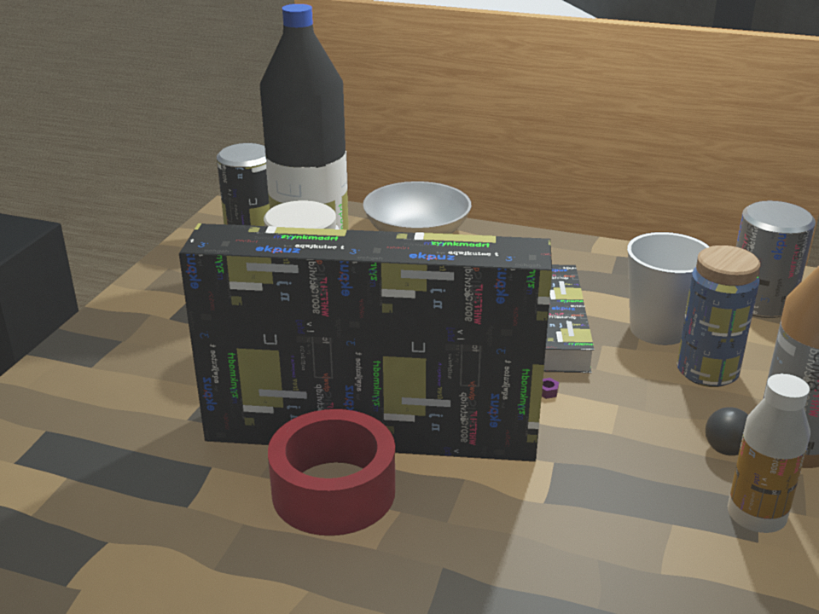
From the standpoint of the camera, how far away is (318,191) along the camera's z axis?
1.053 metres

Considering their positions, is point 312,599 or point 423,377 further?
point 423,377

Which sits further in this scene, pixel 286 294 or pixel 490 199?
pixel 490 199

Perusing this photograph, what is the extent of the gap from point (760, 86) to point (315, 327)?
84.3 centimetres

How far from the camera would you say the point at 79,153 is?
12.101 feet

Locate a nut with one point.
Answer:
[549, 388]

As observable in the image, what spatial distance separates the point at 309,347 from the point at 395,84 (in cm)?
79.9

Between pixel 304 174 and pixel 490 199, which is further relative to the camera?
pixel 490 199

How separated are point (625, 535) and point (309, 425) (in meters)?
0.276

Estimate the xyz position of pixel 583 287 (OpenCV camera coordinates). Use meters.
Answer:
(0.200, -0.022, 1.127)

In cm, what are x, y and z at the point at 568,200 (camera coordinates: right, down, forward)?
(24.8, -16.6, 152.6)

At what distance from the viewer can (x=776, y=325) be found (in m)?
1.057

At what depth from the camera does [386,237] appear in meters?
0.810

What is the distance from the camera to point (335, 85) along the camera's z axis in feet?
3.330

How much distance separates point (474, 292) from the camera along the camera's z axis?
78.0 centimetres

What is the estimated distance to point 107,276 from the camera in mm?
2871

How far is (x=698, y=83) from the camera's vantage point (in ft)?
4.514

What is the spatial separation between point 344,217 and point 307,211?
0.120m
